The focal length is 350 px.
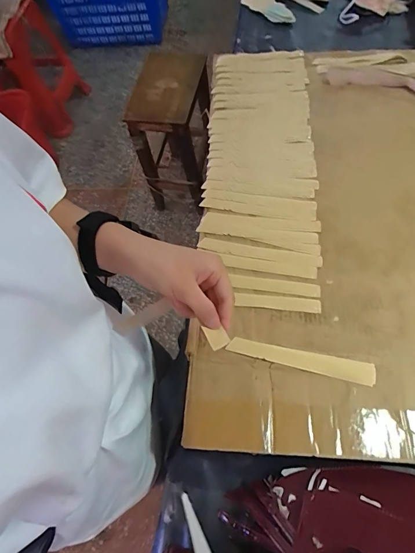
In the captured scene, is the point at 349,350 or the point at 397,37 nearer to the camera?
the point at 349,350

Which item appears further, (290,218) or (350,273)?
(290,218)

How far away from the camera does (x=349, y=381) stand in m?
0.42

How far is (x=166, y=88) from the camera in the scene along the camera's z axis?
1121 millimetres

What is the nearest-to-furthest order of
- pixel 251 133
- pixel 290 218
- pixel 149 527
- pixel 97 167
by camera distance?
pixel 290 218 < pixel 251 133 < pixel 149 527 < pixel 97 167

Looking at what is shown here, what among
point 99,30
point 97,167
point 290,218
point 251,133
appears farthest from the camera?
point 99,30

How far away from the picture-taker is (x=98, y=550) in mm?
1030

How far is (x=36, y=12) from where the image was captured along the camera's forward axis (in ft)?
5.02

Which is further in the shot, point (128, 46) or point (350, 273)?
point (128, 46)

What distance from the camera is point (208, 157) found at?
596 millimetres

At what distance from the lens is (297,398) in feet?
1.34

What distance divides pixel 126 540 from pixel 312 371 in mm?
994

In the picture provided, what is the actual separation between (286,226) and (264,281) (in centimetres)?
10.0

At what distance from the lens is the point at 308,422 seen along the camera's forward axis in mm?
396

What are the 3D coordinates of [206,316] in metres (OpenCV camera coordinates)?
(-0.001, 0.038, 0.329)

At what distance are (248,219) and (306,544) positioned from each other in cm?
40.3

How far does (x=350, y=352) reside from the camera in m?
0.43

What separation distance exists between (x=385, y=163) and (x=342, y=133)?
0.306 feet

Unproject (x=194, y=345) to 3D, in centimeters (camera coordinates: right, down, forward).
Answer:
(-1.7, 8.7, 44.0)

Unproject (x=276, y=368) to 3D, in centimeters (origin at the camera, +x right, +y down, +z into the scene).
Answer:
(8.5, 11.4, 42.9)

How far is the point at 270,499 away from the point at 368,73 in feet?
2.38

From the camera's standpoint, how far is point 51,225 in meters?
0.26

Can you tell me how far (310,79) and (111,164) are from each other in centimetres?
122.9
